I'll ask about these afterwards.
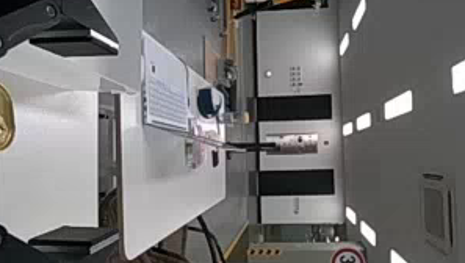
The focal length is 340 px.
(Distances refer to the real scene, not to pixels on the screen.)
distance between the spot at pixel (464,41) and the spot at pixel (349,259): 308 cm
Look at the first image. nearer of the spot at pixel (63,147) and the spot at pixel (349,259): the spot at pixel (63,147)
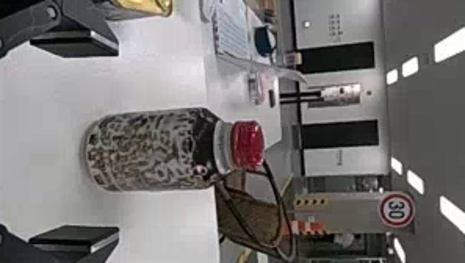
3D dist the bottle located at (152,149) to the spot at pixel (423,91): 579 cm
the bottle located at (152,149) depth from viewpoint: 25 cm
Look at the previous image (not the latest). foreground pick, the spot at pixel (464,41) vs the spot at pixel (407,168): the spot at pixel (464,41)
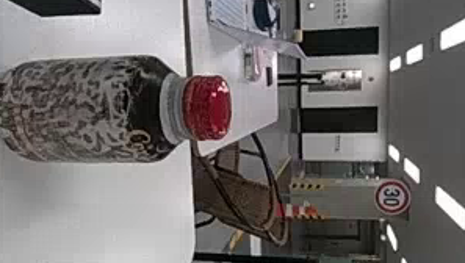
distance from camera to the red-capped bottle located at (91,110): 19 cm
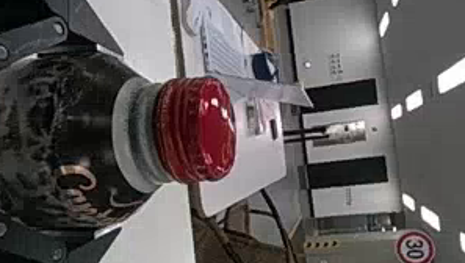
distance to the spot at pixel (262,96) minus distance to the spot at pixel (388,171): -568 cm
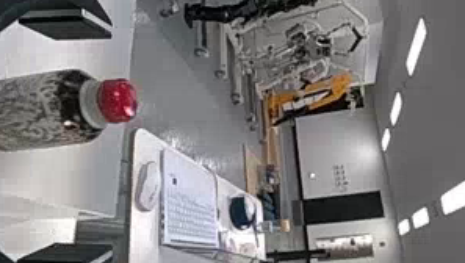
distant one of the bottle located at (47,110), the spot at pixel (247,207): the spot at pixel (247,207)
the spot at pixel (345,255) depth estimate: 722 cm
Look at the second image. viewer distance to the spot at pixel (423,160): 523 cm
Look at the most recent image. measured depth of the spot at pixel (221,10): 297 cm
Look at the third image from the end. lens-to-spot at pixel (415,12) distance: 553 cm
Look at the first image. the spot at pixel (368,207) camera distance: 576 cm
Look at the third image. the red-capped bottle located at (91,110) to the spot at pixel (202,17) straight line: 70 cm
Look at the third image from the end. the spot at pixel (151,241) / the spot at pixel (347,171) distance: 810 cm
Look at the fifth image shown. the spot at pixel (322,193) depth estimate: 763 cm
